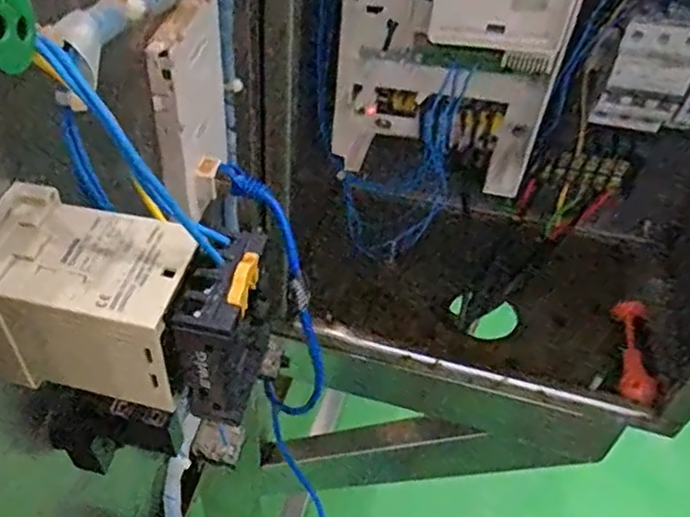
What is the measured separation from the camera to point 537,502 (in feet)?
4.981

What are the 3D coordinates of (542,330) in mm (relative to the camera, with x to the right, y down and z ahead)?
(171, 72, 633)

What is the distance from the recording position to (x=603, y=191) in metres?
0.679

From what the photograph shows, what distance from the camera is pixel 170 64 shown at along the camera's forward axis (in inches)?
12.11

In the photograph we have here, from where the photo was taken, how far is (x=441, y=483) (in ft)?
4.913

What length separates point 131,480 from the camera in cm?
37.6

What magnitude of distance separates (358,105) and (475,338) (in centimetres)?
24.1

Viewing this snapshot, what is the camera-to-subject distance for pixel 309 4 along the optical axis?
44.9 cm

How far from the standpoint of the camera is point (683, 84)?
560mm

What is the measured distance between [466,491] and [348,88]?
1203mm

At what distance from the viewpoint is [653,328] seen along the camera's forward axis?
0.619m

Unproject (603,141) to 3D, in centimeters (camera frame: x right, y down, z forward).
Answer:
(22.4, -10.0, 66.9)

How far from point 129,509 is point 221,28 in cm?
29.7

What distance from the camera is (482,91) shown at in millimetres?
550

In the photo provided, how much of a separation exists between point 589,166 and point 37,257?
58.4 cm

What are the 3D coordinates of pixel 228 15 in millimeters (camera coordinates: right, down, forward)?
(-69, -133, 369)
